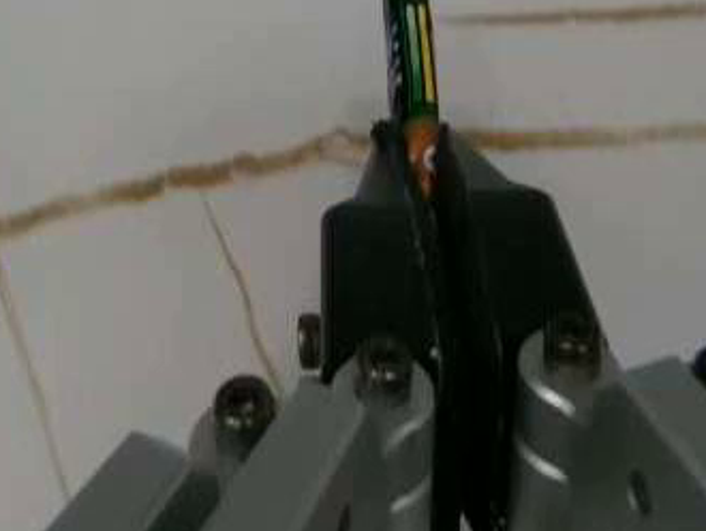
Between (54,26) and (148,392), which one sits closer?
(148,392)

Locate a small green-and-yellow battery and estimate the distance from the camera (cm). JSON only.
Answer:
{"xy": [409, 67], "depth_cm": 13.3}

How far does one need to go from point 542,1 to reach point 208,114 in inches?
3.44

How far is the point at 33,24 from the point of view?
17.6cm

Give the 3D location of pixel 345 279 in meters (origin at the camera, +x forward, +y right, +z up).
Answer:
(0.103, -0.001, -0.001)

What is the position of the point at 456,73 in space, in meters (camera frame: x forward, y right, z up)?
(0.165, 0.025, 0.035)

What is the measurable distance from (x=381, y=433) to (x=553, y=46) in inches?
4.23

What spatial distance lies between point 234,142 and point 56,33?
0.058m

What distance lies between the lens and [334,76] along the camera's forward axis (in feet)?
0.543

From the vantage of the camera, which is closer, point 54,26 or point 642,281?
point 642,281

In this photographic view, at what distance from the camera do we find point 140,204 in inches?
6.00

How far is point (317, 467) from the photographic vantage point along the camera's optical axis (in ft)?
0.251

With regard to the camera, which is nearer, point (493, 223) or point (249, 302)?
point (493, 223)

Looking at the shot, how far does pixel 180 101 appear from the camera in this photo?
0.164m

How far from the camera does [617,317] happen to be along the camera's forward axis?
0.451 feet

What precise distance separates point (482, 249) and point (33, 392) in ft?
0.294

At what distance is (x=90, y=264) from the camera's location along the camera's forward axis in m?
0.147

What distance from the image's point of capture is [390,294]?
0.102m
